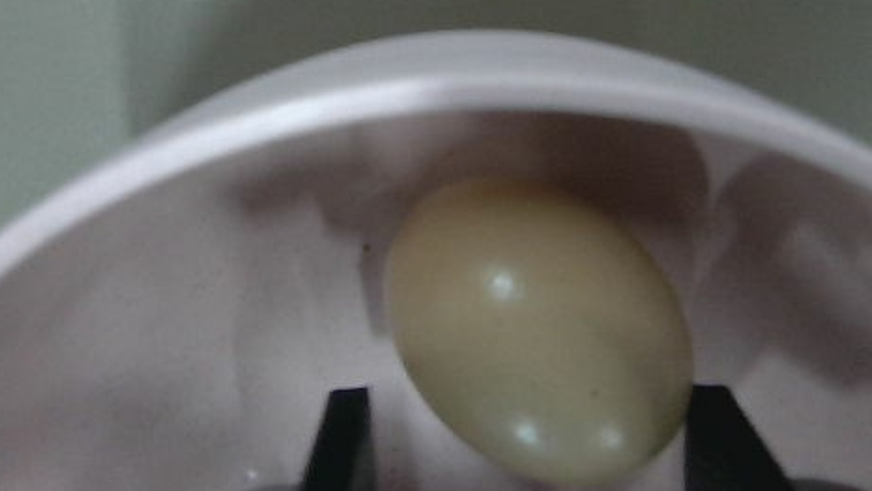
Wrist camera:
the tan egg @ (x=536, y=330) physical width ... 5.2 centimetres
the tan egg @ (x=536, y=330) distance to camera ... 12.4 centimetres
